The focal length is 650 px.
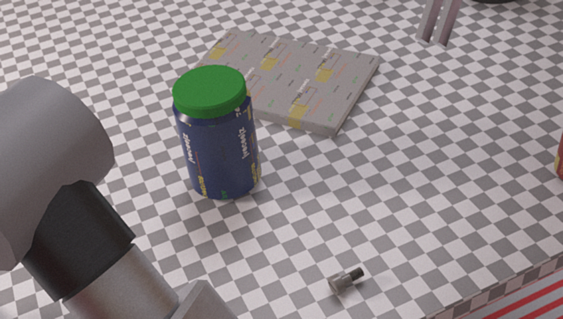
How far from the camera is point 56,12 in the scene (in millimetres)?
1055

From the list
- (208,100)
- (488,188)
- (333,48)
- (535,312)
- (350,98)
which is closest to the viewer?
(208,100)

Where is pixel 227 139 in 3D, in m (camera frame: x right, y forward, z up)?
(-0.054, 0.648, 0.020)

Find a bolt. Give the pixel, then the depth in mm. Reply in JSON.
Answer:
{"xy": [344, 280], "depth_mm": 601}

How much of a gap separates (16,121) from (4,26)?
30.73 inches

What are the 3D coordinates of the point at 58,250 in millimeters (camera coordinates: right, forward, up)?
(-116, 340, -48)

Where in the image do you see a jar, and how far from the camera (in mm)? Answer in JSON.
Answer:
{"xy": [217, 131], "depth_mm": 638}

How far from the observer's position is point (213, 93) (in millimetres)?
637

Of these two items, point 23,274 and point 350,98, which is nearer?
point 23,274

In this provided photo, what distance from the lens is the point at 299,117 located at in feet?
2.56

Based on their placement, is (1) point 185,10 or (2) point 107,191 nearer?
(2) point 107,191

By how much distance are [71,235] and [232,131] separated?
31.7 cm

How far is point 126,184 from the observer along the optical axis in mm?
741

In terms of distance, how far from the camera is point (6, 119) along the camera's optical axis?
13.28 inches

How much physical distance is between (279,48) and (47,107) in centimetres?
57.2

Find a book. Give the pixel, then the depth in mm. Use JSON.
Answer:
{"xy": [295, 78], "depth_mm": 839}

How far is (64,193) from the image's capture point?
13.58 inches

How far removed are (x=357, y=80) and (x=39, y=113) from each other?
535 mm

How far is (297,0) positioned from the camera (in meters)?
1.01

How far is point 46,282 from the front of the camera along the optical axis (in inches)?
13.69
